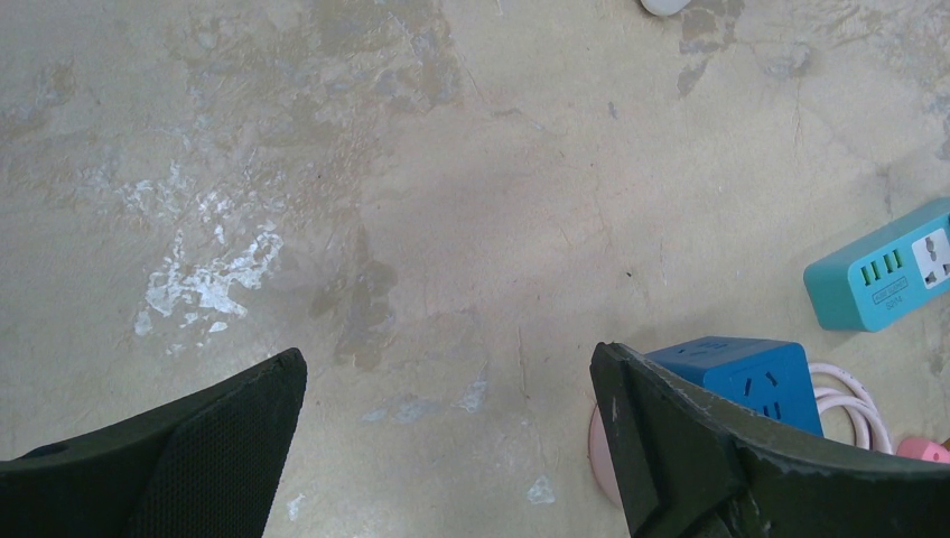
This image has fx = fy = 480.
<question>If this photo were rotated 180 degrees, which side would the teal power strip be on, left or right?</question>
<answer>Left.</answer>
<question>Which side edge of the image is the round pink socket not nearer to than the teal power strip, right or left?</question>
<answer>Right.</answer>
<question>From the camera's view, if a tape measure were pulled out from the gripper to reach the round pink socket, which way would it extend, left or right?</question>
<answer>Right.</answer>
